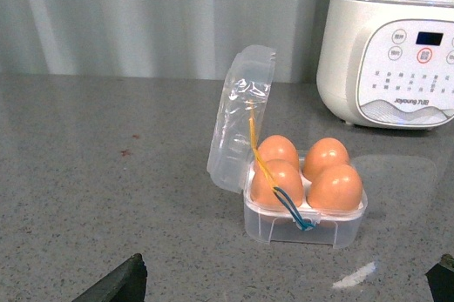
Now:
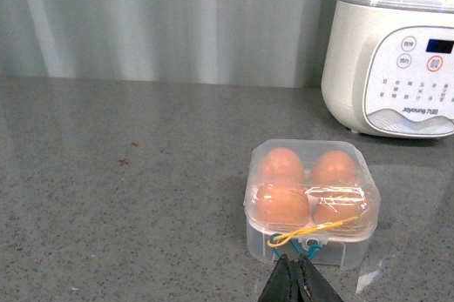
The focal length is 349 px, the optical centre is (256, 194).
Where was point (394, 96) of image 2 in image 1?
[386, 87]
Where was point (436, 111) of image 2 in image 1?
[426, 102]
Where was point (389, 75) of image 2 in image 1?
[380, 67]
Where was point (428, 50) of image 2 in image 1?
[418, 42]
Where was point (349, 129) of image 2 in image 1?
[344, 120]
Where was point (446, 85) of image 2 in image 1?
[436, 76]
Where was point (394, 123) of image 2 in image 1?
[386, 113]
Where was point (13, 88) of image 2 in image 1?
[15, 85]
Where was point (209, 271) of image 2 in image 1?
[209, 251]
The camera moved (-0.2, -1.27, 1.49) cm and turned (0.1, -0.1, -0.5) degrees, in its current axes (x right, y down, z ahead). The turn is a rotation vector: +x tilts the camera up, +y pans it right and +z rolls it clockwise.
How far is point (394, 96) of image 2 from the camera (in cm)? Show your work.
In image 1: (386, 87)
Lens distortion: small
Corrected for the turn = (386, 87) rotated by (-0.1, 0.1, 0.5) degrees = (388, 89)
Disparity in y = 89 - 96 = -7 px, too small to triangulate
Depth ~ 41.9 cm
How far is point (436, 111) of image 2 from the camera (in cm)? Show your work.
In image 1: (426, 102)
Lens distortion: small
Corrected for the turn = (426, 102) rotated by (-0.1, 0.1, 0.5) degrees = (427, 104)
Disparity in x = 427 - 436 = -9 px, too small to triangulate
Depth ~ 42.6 cm
